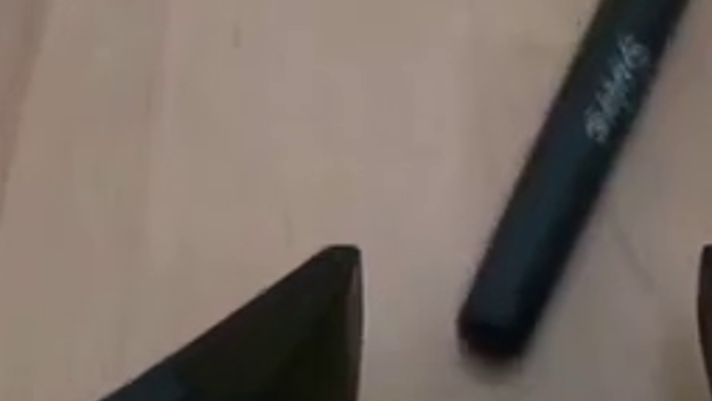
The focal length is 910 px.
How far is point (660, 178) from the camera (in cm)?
13.2
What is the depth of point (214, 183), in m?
0.13
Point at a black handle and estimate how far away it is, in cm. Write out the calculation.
Pixel: (598, 102)
Edge pixels: (541, 127), (612, 160)
Span in the image = √((612 − 541)² + (160 − 127)²) = 78 px
Actual span ≈ 1.1 cm
Depth = focal length × actual span ÷ span in the image = 910 × 1.1 ÷ 78 = 12.8 cm
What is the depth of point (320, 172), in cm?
13.4
